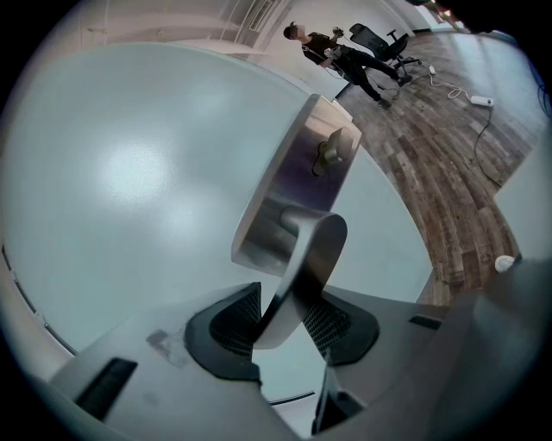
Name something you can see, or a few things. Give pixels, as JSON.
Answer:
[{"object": "curved lever", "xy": [301, 257]}, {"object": "handle plate", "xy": [297, 168]}]

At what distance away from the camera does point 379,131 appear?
134.3cm
